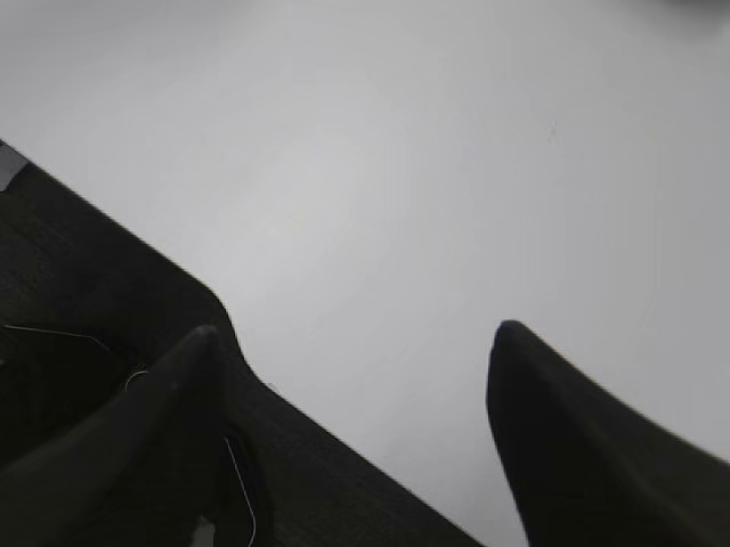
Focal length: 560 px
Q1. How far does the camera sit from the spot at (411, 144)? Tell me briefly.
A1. Roughly 0.344m.

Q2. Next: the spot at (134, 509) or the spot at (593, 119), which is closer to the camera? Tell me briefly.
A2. the spot at (134, 509)

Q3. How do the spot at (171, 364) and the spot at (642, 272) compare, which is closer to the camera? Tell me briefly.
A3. the spot at (171, 364)

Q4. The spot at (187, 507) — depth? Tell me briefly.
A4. Somewhere near 0.096m.

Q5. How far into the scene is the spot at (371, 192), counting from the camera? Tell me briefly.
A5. 0.333m or so.

